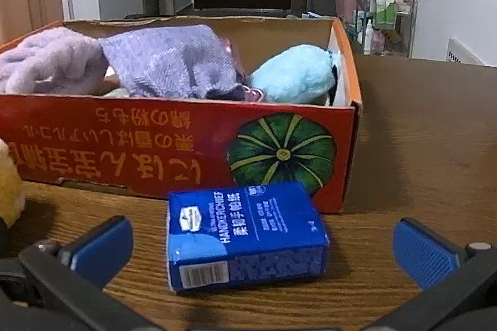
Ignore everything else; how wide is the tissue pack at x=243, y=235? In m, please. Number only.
0.074
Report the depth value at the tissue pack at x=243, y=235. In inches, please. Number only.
7.0
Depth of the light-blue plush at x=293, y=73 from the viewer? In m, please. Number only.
0.326
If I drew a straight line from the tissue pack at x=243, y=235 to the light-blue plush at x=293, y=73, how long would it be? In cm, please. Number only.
17.7
